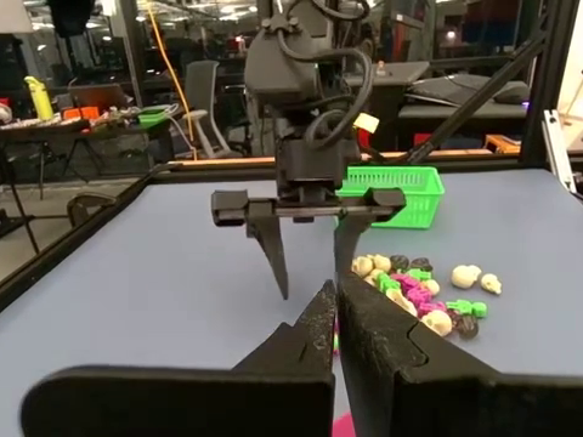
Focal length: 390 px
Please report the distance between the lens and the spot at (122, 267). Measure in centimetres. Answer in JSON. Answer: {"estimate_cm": 47.7}
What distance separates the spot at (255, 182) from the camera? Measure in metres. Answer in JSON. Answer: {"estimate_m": 0.751}
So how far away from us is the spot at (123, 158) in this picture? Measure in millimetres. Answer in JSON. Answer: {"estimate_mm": 3279}
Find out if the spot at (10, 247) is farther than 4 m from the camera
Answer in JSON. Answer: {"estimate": false}
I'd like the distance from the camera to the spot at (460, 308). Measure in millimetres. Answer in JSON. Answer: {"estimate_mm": 356}
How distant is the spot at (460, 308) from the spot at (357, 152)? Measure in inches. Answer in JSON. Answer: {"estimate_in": 6.7}
